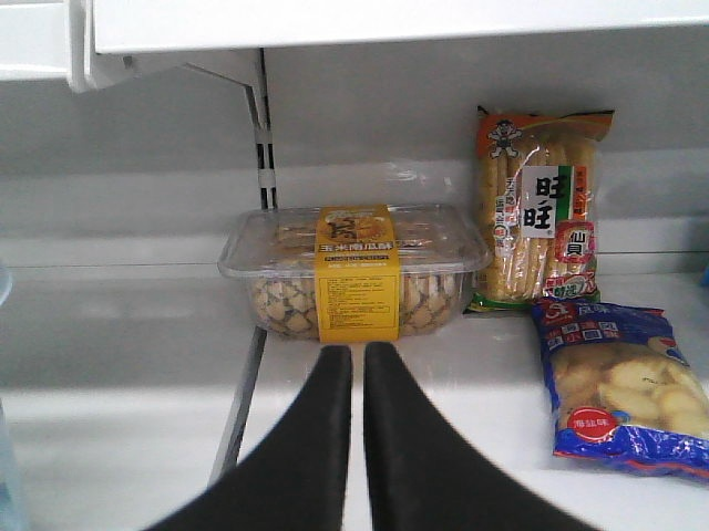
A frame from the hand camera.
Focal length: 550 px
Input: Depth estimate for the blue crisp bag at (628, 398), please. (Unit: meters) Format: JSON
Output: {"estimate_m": 0.38}
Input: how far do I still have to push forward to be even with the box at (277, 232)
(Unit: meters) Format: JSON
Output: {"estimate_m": 0.41}
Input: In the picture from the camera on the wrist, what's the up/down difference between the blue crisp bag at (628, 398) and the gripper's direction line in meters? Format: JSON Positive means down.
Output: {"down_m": 0.16}
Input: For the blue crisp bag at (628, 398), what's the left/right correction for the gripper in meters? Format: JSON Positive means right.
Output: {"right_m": 0.19}
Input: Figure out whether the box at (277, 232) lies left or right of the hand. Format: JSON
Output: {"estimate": "left"}
